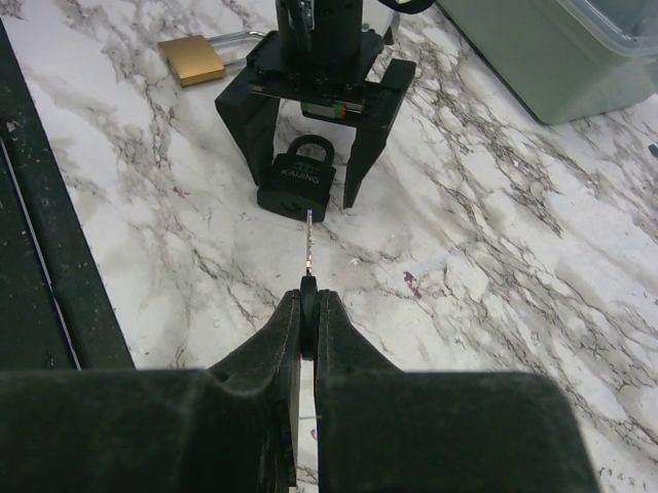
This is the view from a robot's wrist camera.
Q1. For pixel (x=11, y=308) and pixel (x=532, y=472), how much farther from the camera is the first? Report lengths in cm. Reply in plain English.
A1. Around 23.4 centimeters, I think.

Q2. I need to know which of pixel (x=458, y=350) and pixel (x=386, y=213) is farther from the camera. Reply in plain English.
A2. That's pixel (x=386, y=213).

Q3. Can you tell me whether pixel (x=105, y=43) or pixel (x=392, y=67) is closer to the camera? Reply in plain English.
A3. Should be pixel (x=392, y=67).

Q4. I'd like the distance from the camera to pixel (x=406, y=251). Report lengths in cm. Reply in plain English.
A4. The camera is 34.4 centimeters from pixel (x=406, y=251).

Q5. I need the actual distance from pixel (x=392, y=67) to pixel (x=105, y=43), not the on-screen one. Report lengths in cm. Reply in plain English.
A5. Around 29.0 centimeters, point to point.

